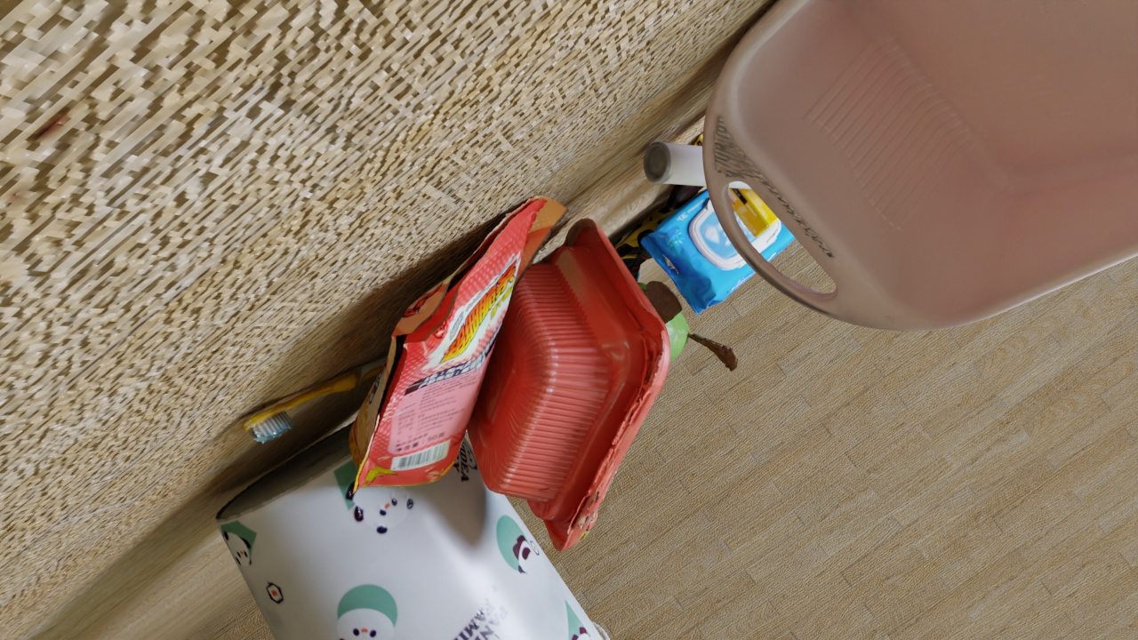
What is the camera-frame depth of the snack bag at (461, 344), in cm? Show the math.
Opposite edges: (530, 198), (402, 485)
Physical size across the line of sight ≈ 18.4 cm
Size in pixels = √((530 − 402)² + (485 − 198)²) = 314 px
Focal length ≈ 820 px
Depth = focal length × physical size / size in pixels = 820 × 18.4 / 314 = 48.1 cm
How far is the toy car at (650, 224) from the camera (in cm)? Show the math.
Opposite edges: (696, 187), (633, 277)
Physical size across the line of sight ≈ 11.4 cm
Size in pixels = √((696 − 633)² + (277 − 187)²) = 110 px
Depth = focal length × physical size / size in pixels = 820 × 11.4 / 110 = 85.0 cm
